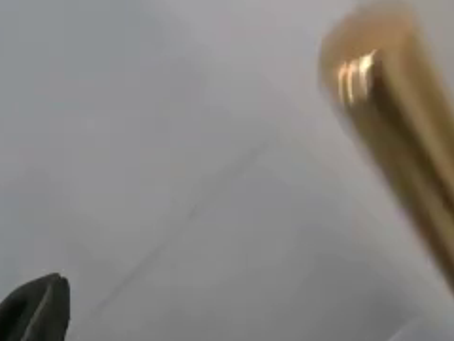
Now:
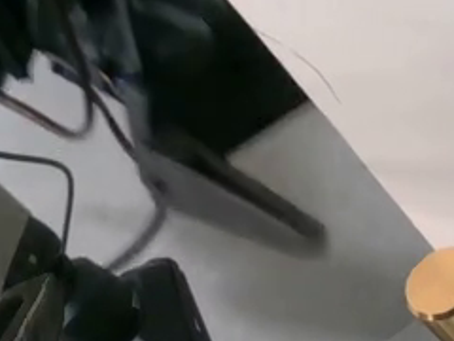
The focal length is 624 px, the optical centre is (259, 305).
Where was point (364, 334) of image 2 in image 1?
out of view
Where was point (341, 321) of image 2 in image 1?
out of view
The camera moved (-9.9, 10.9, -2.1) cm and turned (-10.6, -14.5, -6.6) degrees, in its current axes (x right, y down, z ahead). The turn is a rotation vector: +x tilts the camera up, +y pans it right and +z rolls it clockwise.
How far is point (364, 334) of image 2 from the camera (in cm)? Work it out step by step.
Same point in image 1: out of view, so can't triangulate
Depth by eye ≈ 100.2 cm
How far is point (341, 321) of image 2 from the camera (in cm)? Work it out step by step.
Same point in image 1: out of view, so can't triangulate
Depth by eye ≈ 97.6 cm
